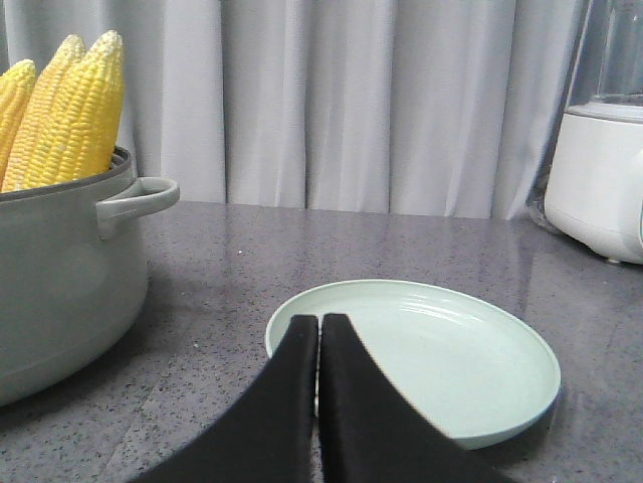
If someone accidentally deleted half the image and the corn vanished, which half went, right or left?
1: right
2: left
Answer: 2
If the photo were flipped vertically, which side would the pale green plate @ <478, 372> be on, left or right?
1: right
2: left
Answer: 1
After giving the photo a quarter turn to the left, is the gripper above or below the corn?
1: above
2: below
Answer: 1
